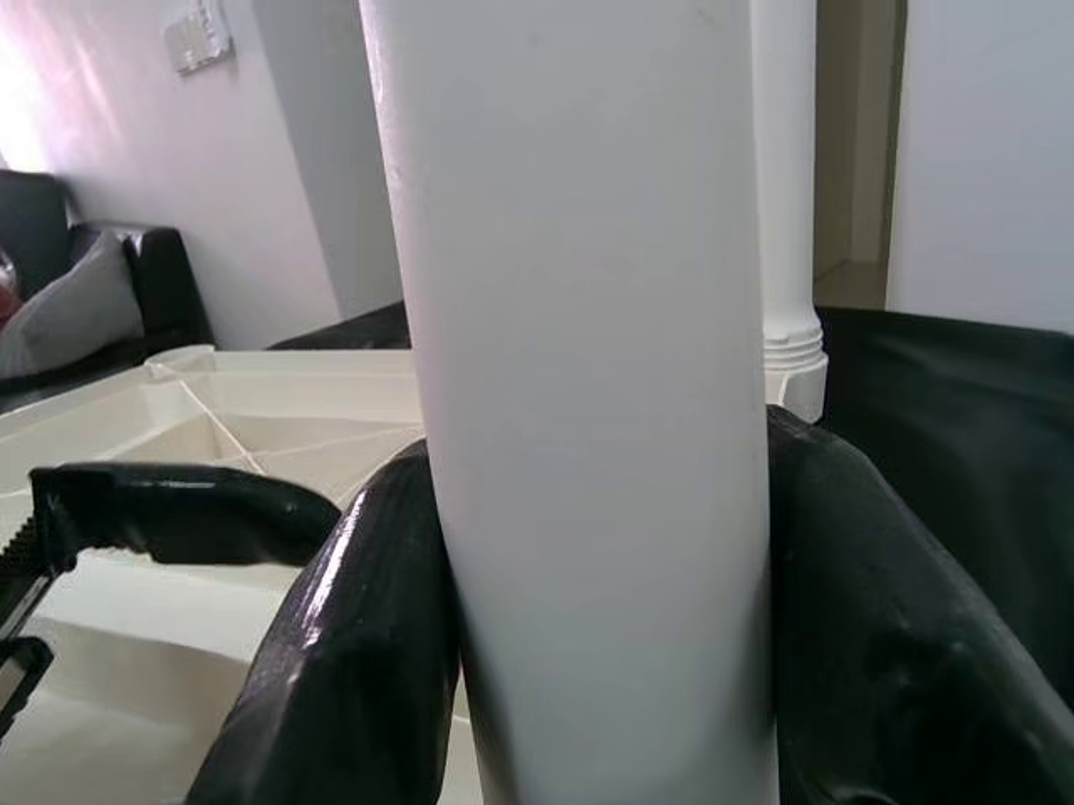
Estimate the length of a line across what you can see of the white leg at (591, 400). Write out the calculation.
Physical size ≈ 3.3 cm
Edges: (424, 407), (762, 394)
Size in pixels = √((762 - 424)² + (407 - 394)²) = 338 px
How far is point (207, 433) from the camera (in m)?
0.475
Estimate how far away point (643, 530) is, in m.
0.061
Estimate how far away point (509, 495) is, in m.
0.063
